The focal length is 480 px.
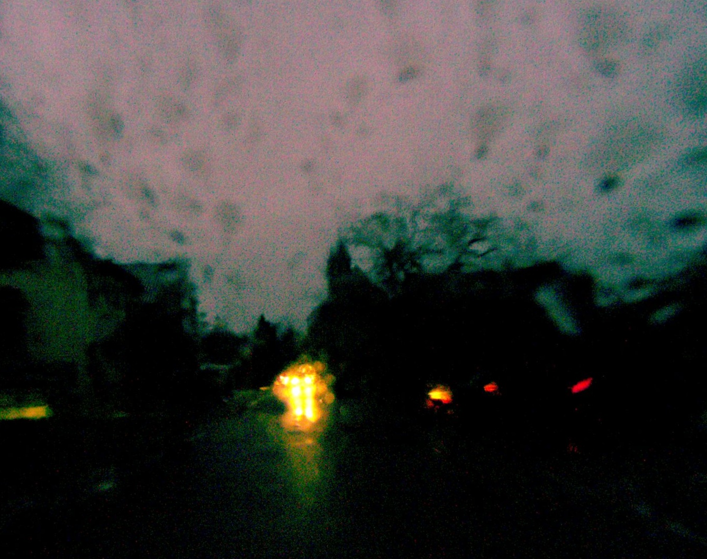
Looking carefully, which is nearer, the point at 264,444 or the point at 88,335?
the point at 264,444

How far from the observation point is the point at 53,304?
1734 cm

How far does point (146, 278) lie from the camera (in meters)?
36.6

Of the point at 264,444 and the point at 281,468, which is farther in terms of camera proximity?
the point at 264,444

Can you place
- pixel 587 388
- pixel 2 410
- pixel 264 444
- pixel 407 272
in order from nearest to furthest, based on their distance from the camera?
pixel 264 444, pixel 2 410, pixel 587 388, pixel 407 272

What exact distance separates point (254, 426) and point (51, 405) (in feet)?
22.0

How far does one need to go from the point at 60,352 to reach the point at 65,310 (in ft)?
5.42

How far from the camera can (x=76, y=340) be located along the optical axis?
17320 mm

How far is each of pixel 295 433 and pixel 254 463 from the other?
450 centimetres

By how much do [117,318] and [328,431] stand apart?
15.1m

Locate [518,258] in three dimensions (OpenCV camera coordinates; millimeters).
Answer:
(5818, -603, 19326)

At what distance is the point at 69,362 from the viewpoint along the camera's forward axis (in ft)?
56.3

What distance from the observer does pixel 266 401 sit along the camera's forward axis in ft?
95.6

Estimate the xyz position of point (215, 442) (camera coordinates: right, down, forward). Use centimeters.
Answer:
(-348, 402, 1129)

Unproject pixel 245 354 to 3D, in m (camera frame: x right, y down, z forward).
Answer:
(-13.77, 9.21, 58.96)

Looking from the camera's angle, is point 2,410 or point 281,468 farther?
point 2,410

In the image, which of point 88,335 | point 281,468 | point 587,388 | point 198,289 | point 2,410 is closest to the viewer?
point 281,468

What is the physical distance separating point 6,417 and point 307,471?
11.2 metres

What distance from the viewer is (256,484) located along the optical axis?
6946 millimetres

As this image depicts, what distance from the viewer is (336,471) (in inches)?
310

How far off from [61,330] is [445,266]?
24.3 meters

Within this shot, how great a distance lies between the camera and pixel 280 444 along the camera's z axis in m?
11.2

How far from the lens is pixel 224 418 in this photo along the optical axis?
58.3 ft
